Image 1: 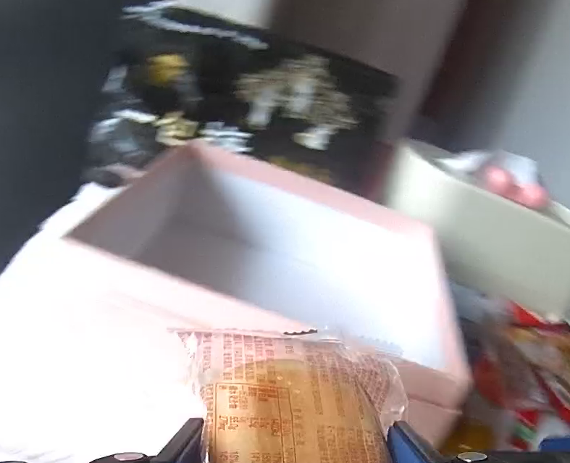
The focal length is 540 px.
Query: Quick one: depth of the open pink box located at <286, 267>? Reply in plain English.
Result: From the viewpoint of this photo, the open pink box located at <286, 267> is 41.5 cm away.
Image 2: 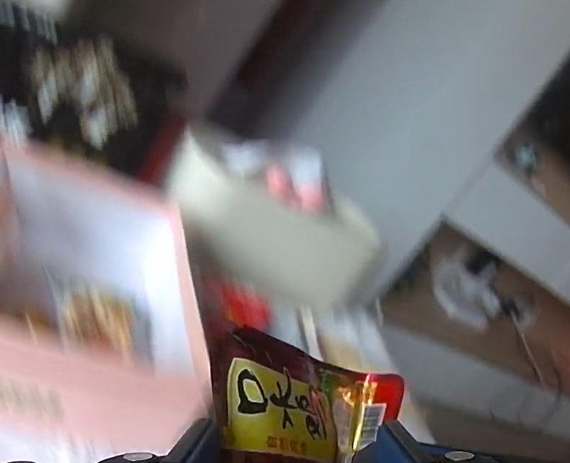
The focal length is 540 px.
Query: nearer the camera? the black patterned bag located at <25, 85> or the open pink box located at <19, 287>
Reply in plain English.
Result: Of the open pink box located at <19, 287> and the black patterned bag located at <25, 85>, the one nearer the lens is the open pink box.
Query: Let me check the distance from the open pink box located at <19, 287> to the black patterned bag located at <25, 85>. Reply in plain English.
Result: The distance from the open pink box located at <19, 287> to the black patterned bag located at <25, 85> is 17.0 cm.
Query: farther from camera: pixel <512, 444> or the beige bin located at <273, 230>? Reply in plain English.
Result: Between pixel <512, 444> and the beige bin located at <273, 230>, the object deeper in the scene is pixel <512, 444>.
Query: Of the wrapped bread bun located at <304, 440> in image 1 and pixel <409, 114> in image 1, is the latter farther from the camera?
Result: yes
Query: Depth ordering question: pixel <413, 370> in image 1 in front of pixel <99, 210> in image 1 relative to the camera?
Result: yes
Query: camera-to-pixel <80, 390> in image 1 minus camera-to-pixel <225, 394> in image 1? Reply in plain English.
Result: The distance from the camera to pixel <80, 390> in image 1 minus the distance to pixel <225, 394> in image 1 comes out to 10.1 cm.
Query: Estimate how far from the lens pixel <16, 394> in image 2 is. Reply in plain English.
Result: The depth of pixel <16, 394> in image 2 is 24.4 cm.
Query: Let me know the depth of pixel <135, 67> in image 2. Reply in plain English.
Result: The depth of pixel <135, 67> in image 2 is 42.7 cm.
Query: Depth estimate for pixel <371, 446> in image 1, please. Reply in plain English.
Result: Measured from the camera, pixel <371, 446> in image 1 is 12.8 cm away.
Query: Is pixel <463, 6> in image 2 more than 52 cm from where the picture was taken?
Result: yes
